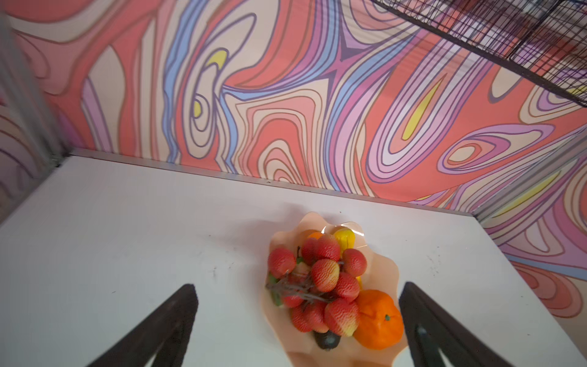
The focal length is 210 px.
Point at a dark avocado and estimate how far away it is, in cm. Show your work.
Position in the image: (327, 340)
Opposite edges: (315, 341), (340, 339)
Apparent size = sqrt((340 - 315)^2 + (341 - 339)^2) = 25 px
Physical size: about 3.5 cm
Depth = focal length * physical size / apparent size = 210 * 3.5 / 25 = 29.4 cm
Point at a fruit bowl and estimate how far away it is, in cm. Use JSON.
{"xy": [349, 354], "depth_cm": 30.6}
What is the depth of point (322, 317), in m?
0.265
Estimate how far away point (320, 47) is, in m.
0.375
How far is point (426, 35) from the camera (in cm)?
37.6
